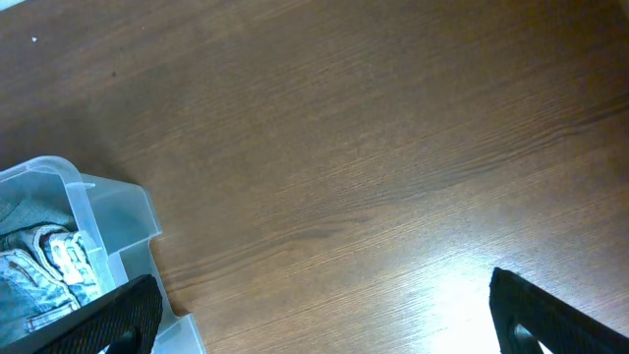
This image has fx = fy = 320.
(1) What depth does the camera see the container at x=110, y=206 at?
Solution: around 29.6 centimeters
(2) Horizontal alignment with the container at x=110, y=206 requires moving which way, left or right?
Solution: left
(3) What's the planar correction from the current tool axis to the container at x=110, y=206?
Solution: 18.9 centimeters to the left / 7.7 centimeters down
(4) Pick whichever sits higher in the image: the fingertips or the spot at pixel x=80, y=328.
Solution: the fingertips
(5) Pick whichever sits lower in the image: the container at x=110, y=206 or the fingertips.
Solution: the fingertips
